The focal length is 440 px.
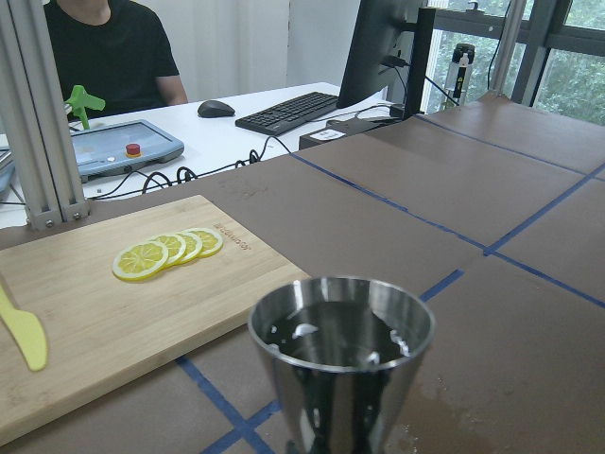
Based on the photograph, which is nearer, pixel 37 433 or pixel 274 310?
pixel 274 310

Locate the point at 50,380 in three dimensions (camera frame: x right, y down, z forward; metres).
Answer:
(-0.195, 0.117, 0.339)

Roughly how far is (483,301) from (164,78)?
4.334ft

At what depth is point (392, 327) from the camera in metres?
0.138

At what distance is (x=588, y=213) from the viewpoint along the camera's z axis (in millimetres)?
682

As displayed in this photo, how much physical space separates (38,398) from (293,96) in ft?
4.417

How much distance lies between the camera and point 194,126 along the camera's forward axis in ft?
3.985

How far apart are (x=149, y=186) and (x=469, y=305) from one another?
637 millimetres

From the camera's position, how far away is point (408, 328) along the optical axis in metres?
0.131

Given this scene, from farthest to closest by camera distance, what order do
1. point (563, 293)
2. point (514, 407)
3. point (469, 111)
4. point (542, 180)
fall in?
point (469, 111), point (542, 180), point (563, 293), point (514, 407)

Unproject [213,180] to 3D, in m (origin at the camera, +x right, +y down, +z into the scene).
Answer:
(-0.143, -0.078, 0.699)

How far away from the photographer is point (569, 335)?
1.456 ft

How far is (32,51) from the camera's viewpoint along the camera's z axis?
0.455 metres

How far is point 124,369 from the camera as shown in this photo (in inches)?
13.96

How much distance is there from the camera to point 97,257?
0.476 meters

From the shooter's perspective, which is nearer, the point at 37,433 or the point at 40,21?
the point at 37,433

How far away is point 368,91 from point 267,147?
28.1cm

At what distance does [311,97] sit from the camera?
1479 mm

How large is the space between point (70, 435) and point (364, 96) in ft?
3.017

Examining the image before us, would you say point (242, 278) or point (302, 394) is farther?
point (242, 278)

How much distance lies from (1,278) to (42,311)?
7.6cm

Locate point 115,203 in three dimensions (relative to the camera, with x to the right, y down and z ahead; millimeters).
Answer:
(-257, -35, 602)

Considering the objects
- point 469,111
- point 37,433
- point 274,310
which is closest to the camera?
point 274,310
